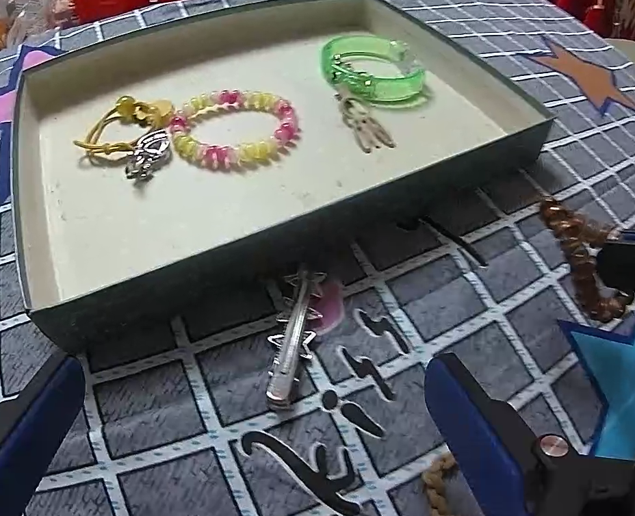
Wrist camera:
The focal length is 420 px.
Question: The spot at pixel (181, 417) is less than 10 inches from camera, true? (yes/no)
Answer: yes

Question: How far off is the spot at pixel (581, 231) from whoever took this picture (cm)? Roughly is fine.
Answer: 15 centimetres.

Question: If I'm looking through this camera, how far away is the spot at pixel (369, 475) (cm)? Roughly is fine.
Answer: Somewhere near 14 centimetres.

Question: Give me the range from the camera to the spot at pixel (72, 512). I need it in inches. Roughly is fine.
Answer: 4 inches.

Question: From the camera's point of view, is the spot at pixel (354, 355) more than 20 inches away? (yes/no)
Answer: no

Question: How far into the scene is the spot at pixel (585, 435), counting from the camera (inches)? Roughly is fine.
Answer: Maybe 6 inches.

